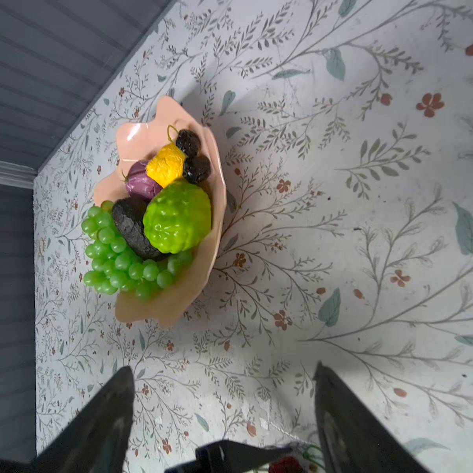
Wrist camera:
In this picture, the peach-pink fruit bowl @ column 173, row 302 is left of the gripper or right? Left.
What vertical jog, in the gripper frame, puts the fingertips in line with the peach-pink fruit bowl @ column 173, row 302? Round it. 12cm down.
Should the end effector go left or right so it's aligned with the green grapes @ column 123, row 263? Left.
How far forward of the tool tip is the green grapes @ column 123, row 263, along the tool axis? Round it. 20cm.
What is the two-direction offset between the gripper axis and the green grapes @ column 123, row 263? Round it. 12cm left; 9cm down.
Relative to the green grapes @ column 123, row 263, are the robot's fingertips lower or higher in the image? Lower.
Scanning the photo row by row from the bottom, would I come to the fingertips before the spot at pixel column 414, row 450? No.
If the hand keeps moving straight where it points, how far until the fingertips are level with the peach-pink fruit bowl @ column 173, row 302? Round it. 17cm.
